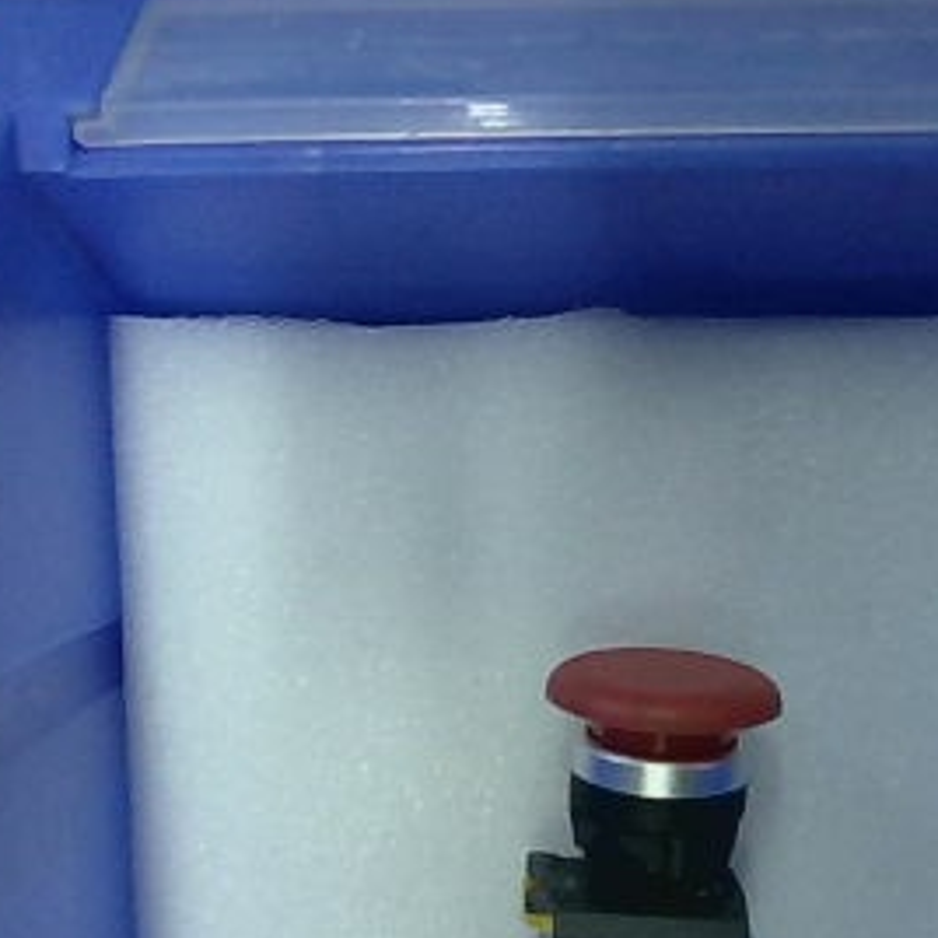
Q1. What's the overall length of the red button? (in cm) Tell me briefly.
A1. Looks like 3 cm.

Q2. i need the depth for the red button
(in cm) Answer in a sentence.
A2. It's about 25 cm away.

